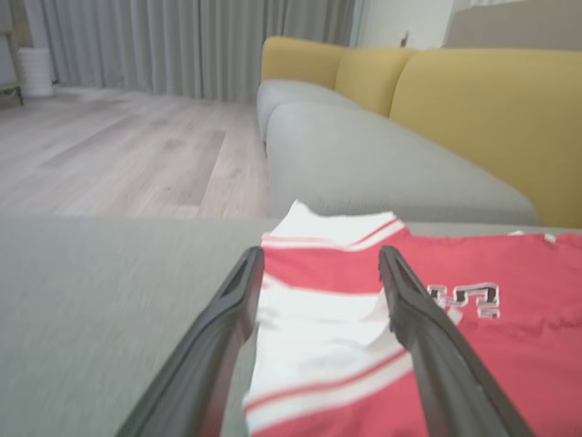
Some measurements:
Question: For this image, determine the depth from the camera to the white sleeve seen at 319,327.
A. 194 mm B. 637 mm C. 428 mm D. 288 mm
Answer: A

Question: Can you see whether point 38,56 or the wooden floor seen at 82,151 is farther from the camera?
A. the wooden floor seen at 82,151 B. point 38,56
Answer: B

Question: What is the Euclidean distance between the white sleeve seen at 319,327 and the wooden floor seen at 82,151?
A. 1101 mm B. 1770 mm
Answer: B

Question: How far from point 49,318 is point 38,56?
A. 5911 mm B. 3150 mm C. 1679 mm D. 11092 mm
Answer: B

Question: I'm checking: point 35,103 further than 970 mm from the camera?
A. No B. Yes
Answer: B

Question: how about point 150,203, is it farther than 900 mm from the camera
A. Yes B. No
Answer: A

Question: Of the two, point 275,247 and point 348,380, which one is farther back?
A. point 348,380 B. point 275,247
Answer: B

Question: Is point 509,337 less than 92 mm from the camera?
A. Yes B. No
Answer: B

